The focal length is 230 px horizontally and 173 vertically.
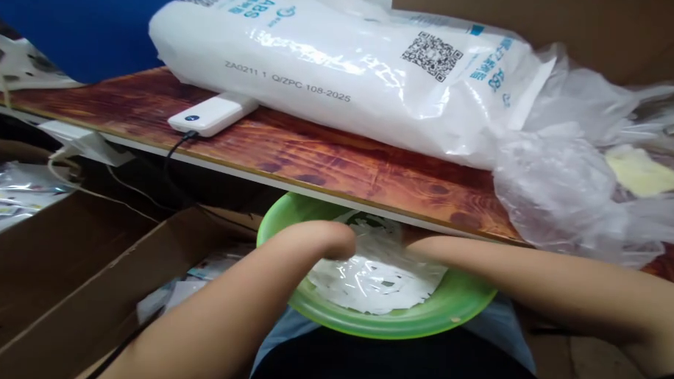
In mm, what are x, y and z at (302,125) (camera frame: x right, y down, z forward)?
(-59, -155, 468)

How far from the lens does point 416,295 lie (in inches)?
13.44

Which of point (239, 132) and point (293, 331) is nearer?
point (293, 331)

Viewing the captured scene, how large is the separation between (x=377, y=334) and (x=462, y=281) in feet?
0.603

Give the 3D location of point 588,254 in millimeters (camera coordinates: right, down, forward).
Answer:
(280, 94, 208)

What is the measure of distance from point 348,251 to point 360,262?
0.162 meters

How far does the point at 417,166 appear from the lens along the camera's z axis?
14.91 inches

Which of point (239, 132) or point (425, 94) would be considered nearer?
point (425, 94)

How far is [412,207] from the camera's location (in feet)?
1.019

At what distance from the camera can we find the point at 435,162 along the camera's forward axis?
0.385 m

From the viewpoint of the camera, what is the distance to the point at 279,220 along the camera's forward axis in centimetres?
35.3

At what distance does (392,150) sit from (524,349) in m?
0.498

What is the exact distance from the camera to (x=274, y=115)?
0.493 meters

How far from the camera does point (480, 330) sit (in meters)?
0.280

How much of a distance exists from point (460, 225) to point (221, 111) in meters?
0.459

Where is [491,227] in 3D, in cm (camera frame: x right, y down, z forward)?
(20.9, 6.8, 28.0)

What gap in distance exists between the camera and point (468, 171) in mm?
365

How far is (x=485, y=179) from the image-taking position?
0.352 meters

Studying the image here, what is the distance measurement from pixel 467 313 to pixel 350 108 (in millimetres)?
393

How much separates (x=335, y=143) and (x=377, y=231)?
23.7cm
